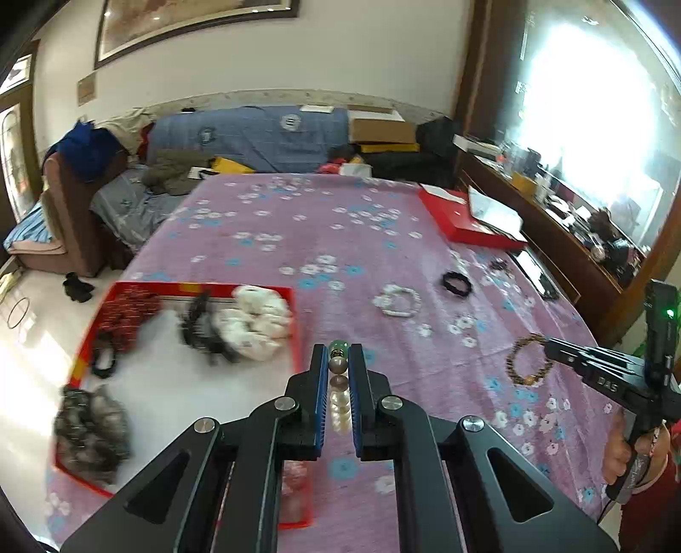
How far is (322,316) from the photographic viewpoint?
0.330 m

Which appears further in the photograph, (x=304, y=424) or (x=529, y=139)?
(x=529, y=139)

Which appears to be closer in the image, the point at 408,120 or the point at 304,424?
the point at 304,424

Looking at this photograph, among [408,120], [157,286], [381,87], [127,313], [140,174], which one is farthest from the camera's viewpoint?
[408,120]

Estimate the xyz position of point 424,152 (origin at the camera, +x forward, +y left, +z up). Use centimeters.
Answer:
(126.6, -47.5, 72.8)

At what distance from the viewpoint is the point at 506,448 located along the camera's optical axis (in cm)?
5.1

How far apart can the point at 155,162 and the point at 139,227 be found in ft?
1.893

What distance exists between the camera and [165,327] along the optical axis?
0.263 metres

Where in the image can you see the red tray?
(91,335)

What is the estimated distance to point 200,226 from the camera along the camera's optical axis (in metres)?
0.445

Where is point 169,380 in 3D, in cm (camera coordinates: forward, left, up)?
(21.9, 17.8, -10.1)

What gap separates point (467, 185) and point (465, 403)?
1.215 m

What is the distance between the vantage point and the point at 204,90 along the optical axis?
1344 millimetres

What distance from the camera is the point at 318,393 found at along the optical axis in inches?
3.40

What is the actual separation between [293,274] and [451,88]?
194.1 centimetres

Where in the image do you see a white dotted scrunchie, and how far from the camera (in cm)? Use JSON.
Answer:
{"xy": [253, 325], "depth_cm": 27.0}

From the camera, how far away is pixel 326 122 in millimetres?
1387

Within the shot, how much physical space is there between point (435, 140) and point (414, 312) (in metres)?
1.408

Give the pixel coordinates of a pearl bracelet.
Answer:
(338, 385)

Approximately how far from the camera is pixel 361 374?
0.306ft
